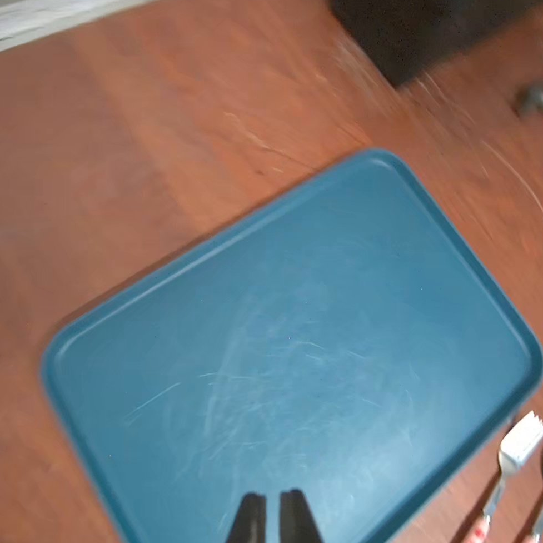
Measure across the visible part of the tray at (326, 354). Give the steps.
Real span ≈ 40.3 cm
Edges: (108, 511), (494, 280)
Span in the image = √((494 − 108)² + (511 − 280)²) = 450 px
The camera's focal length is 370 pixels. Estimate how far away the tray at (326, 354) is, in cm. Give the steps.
Depth = focal length × real span / span in the image = 370 × 40.3 / 450 = 33.1 cm
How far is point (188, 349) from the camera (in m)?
0.316
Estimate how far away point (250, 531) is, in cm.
7.6
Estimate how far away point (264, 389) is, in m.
0.318
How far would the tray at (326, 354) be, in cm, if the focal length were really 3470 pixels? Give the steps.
Depth = focal length × real span / span in the image = 3470 × 40.3 / 450 = 310.8 cm
